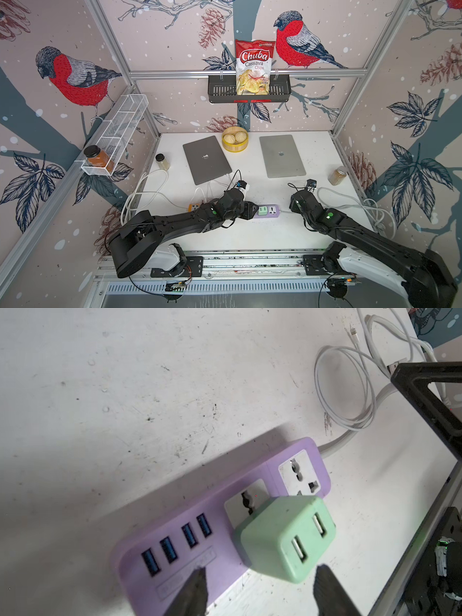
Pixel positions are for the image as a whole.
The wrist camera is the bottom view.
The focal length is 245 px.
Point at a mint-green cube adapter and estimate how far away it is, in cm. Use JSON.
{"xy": [273, 534], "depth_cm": 11.9}
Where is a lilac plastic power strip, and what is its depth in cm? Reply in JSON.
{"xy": [216, 515], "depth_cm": 14.5}
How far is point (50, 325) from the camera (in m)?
0.14
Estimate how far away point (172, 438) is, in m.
0.17
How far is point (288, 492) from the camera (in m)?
0.18
